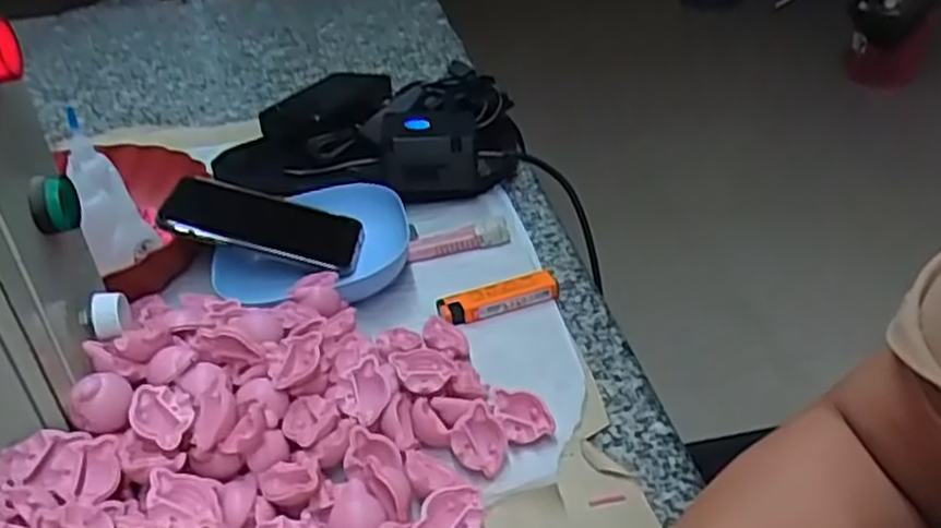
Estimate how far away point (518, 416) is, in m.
0.427
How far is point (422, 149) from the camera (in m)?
0.659
